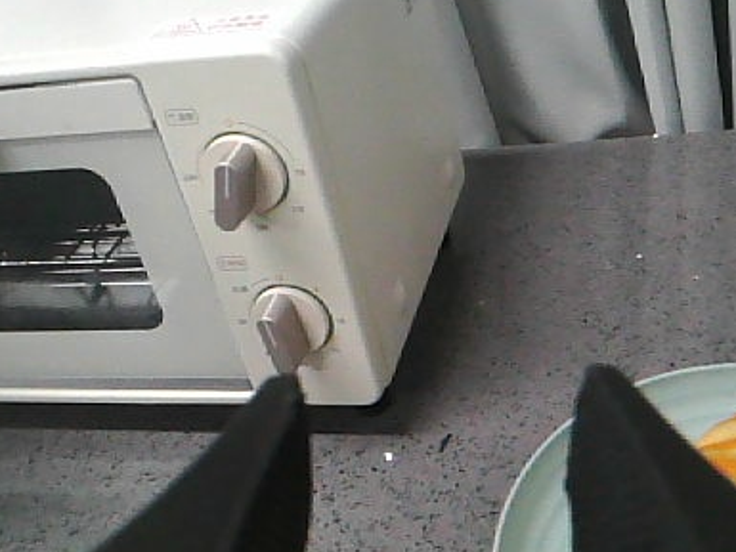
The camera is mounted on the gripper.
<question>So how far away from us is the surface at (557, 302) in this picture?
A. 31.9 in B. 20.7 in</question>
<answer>B</answer>
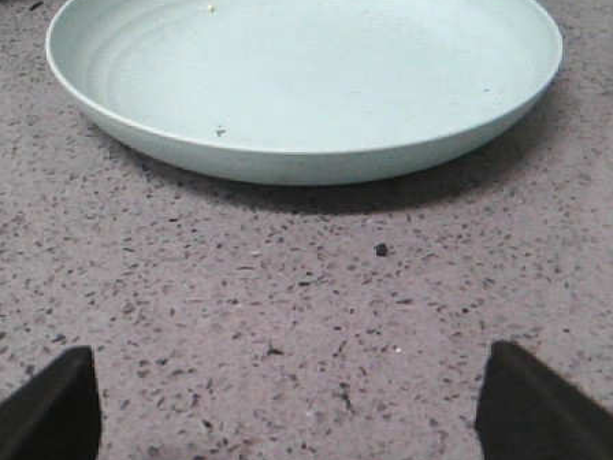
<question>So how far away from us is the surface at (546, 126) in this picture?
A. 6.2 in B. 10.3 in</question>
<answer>B</answer>
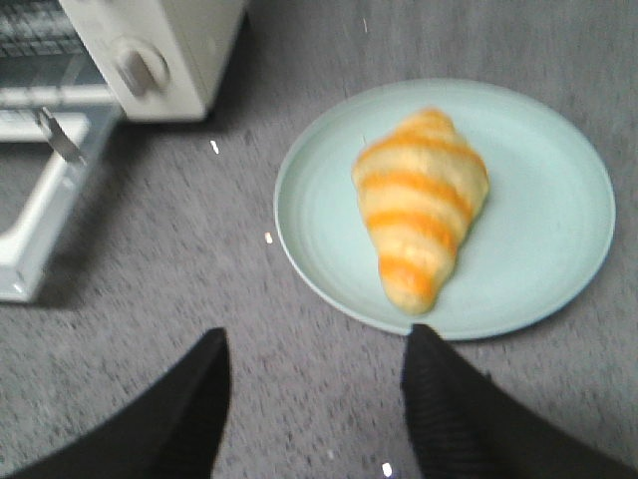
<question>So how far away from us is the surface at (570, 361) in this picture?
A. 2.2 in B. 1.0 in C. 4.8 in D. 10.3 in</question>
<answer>D</answer>
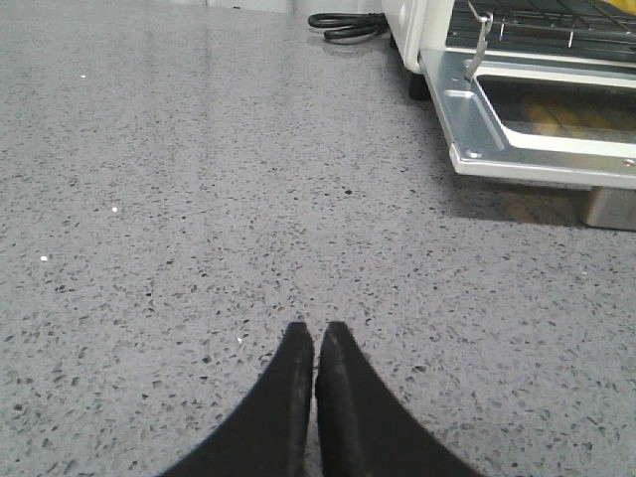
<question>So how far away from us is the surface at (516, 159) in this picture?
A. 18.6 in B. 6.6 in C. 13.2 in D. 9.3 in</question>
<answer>D</answer>
